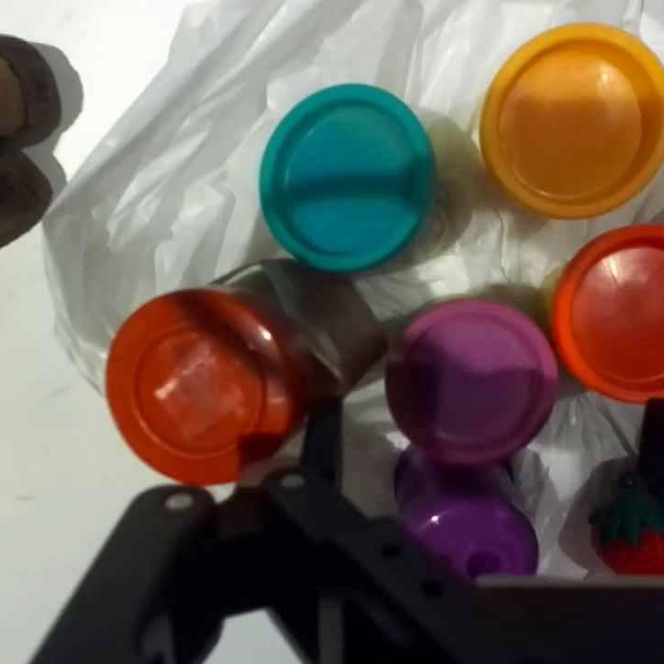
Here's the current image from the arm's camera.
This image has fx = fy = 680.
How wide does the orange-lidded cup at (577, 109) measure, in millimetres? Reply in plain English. Just about 51 mm.
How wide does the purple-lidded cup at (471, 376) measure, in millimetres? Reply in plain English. Just about 49 mm.
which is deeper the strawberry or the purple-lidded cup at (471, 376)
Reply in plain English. The strawberry sits farther back.
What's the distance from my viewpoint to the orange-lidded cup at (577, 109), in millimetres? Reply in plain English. It's about 184 mm away.
